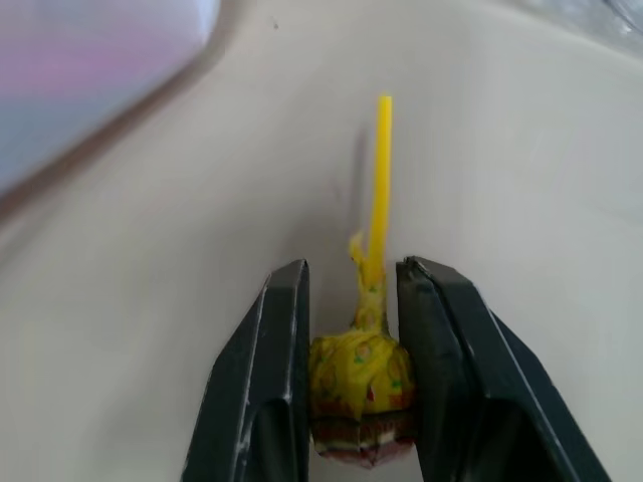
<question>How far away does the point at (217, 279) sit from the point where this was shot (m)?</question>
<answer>0.100 m.</answer>
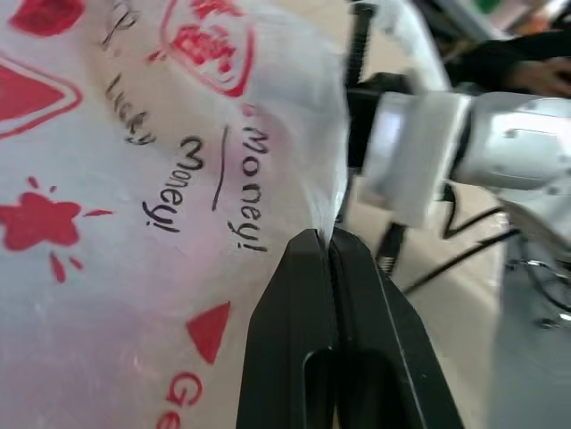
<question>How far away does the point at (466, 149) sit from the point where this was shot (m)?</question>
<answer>0.162 m.</answer>
